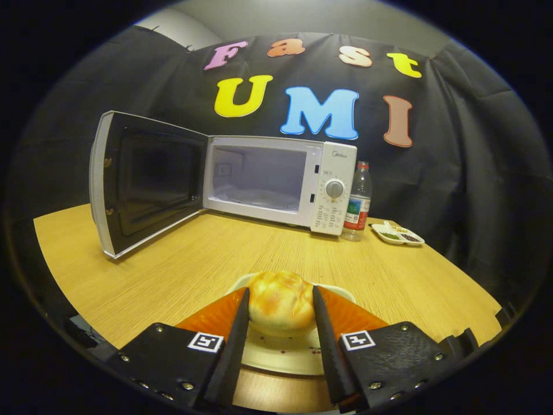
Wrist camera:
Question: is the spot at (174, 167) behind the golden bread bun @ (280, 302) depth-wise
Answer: yes

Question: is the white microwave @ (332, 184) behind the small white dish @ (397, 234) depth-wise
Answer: no

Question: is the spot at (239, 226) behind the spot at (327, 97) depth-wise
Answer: no

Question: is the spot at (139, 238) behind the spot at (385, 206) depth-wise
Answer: no

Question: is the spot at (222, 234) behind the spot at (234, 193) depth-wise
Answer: no

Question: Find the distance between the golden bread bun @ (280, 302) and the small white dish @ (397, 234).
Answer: It comes to 508 millimeters.

